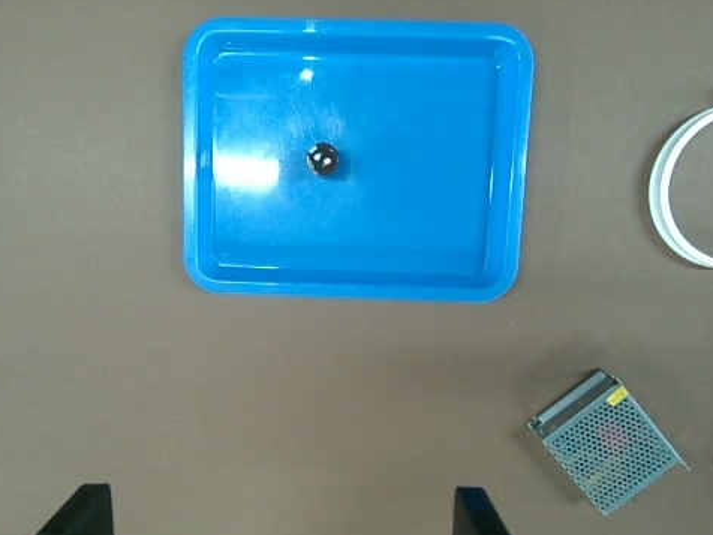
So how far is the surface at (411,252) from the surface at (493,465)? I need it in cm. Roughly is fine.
25 centimeters
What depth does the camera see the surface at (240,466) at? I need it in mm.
626 millimeters
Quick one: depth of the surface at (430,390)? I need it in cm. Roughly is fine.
63 centimeters
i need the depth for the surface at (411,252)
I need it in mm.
609 millimeters
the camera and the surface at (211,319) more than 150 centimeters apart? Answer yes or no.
no
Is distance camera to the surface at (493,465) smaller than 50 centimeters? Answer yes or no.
no
